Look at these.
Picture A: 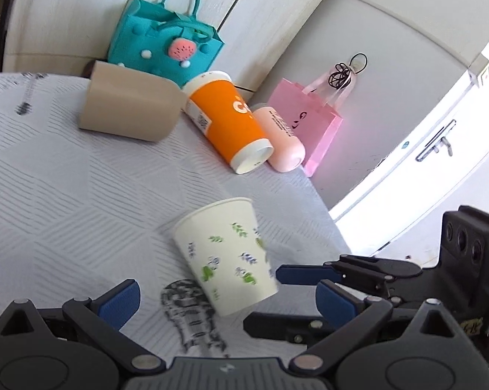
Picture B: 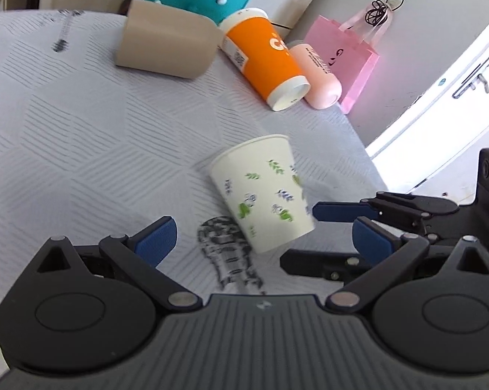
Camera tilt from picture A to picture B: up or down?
Down
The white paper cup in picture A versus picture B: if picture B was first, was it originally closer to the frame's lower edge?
No
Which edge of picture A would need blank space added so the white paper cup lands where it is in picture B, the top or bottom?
Bottom
